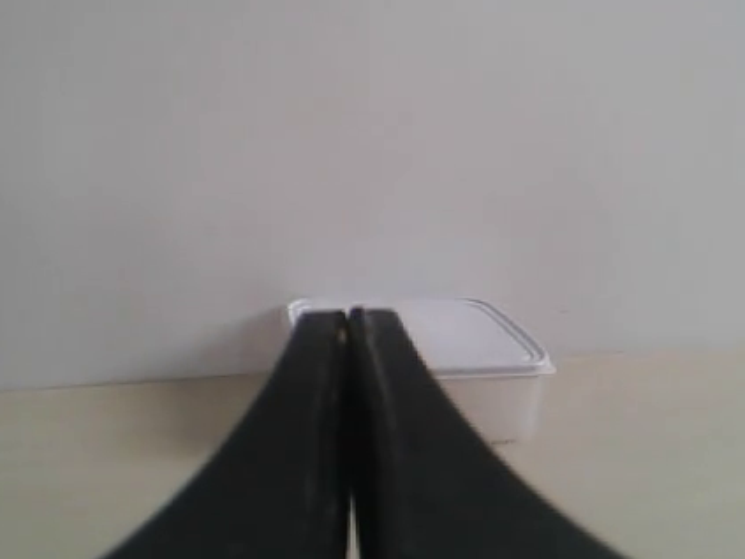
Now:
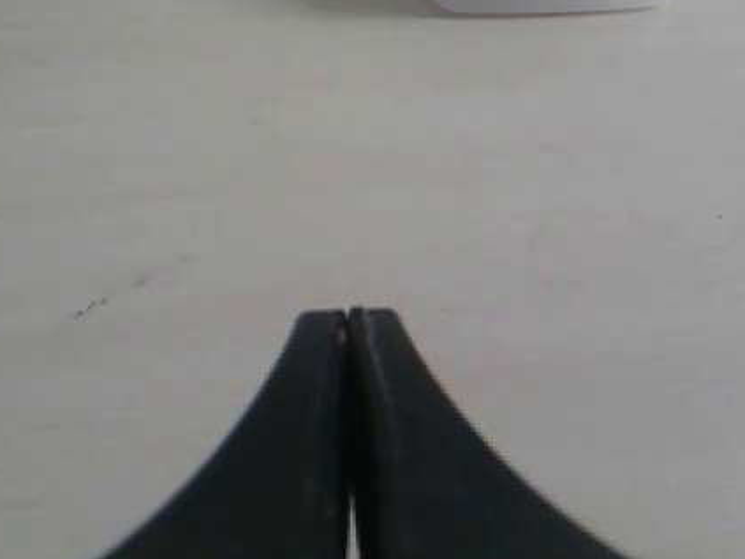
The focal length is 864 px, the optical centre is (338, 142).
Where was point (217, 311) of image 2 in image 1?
out of view
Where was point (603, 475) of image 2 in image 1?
out of view
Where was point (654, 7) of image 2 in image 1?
[517, 439]
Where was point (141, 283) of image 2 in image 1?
out of view
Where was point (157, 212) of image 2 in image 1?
out of view
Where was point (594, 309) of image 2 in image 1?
out of view
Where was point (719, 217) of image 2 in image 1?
out of view
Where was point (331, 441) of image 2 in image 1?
on the gripper
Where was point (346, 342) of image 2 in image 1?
on the gripper
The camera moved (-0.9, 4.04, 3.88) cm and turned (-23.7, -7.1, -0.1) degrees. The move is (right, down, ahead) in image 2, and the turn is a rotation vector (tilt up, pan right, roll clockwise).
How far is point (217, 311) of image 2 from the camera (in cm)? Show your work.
In image 1: out of view, so can't triangulate
Estimated depth ~ 36.0 cm
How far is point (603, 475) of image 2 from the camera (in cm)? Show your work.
In image 1: out of view, so can't triangulate
Estimated depth ~ 30.5 cm
